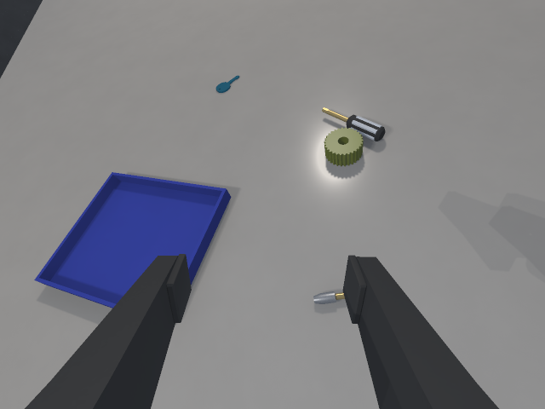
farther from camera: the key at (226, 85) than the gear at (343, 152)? Yep.
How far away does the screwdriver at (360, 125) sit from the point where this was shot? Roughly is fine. Roughly 40 centimetres from the viewpoint.
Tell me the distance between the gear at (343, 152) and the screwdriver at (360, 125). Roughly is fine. roughly 5 centimetres
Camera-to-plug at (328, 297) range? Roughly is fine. 30 centimetres or so.
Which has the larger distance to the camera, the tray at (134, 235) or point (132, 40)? That's point (132, 40).
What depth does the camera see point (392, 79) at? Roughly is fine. That's 47 centimetres.
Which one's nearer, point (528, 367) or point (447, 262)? Point (528, 367) is nearer the lens.
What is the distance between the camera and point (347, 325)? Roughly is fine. 29 centimetres, roughly.
